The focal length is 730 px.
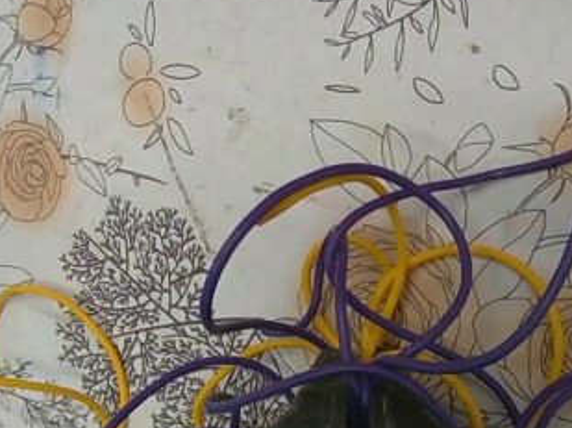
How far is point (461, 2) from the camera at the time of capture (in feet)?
0.462

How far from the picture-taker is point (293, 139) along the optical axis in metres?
0.160

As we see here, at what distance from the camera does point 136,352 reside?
0.601 ft

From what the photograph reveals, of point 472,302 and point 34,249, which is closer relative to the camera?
point 472,302

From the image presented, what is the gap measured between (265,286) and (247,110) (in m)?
0.039

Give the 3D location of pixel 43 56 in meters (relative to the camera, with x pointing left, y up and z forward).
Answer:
(0.061, 0.040, 0.196)

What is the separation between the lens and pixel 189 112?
173mm

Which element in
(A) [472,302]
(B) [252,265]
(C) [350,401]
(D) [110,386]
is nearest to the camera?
(C) [350,401]

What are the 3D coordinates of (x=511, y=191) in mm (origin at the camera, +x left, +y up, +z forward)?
(-43, 4, 136)

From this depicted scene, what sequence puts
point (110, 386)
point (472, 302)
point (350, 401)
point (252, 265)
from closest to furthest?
point (350, 401), point (472, 302), point (252, 265), point (110, 386)

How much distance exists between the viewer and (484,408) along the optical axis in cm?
13.8

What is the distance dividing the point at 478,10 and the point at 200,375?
102mm

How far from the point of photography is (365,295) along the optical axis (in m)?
0.151

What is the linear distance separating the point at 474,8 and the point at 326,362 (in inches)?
3.03

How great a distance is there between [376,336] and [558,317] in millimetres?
37

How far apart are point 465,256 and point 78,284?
10.3cm

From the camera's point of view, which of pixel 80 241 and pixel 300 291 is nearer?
pixel 300 291

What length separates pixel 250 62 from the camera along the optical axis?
0.541 feet

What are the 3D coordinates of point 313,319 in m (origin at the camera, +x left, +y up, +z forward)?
(-0.006, -0.023, 0.158)

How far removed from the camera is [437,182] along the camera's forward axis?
143 millimetres

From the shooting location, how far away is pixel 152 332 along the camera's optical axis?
0.180 m

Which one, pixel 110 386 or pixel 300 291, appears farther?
pixel 110 386
